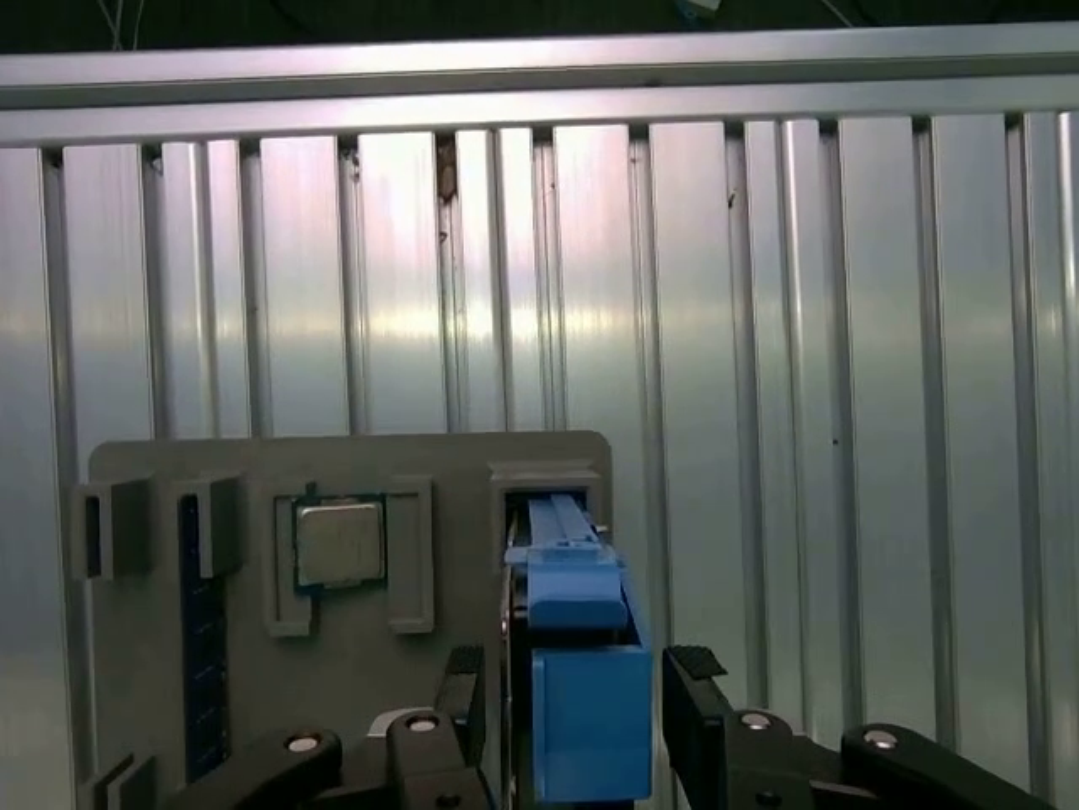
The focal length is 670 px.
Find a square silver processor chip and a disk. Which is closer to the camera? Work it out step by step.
Square silver processor chip: at (343, 540), depth ≈ 25.6 cm
Disk: at (575, 583), depth ≈ 12.0 cm
Comparison: 12.0 < 25.6
Closer to the camera: disk
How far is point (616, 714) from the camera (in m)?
0.115
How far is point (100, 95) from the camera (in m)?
0.270
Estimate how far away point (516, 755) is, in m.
0.123
